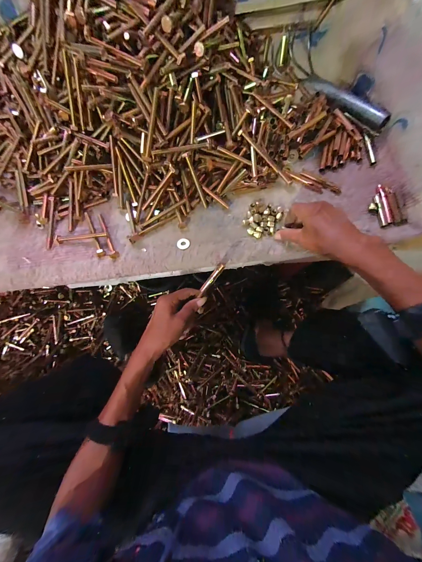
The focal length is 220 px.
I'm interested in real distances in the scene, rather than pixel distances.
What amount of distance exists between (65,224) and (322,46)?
0.74m

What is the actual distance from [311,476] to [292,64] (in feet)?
2.77

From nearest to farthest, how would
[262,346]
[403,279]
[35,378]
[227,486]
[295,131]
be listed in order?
1. [403,279]
2. [227,486]
3. [295,131]
4. [262,346]
5. [35,378]

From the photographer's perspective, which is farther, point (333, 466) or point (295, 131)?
point (295, 131)

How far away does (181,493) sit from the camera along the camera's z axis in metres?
0.32

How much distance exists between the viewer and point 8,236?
443 mm

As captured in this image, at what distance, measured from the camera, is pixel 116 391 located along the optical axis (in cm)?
32.2

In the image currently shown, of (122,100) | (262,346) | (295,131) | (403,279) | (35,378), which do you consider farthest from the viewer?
(35,378)

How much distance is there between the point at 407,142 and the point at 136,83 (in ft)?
1.57

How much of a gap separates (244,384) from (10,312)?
2.885ft

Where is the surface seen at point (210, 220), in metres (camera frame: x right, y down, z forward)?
(-0.002, -0.122, 0.442)

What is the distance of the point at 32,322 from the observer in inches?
30.32

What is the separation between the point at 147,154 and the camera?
1.229 ft

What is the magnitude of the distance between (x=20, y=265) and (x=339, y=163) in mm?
678

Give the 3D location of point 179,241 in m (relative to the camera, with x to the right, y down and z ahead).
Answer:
(-0.061, -0.078, 0.428)

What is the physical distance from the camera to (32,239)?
0.44m

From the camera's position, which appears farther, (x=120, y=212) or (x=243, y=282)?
(x=243, y=282)

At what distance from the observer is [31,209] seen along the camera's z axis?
0.46 metres

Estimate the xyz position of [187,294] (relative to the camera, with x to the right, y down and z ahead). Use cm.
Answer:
(-4.2, 2.3, 39.1)

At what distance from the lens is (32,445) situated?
0.66 meters

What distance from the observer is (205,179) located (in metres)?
0.46

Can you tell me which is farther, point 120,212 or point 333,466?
point 120,212

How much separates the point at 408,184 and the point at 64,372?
1.05 meters
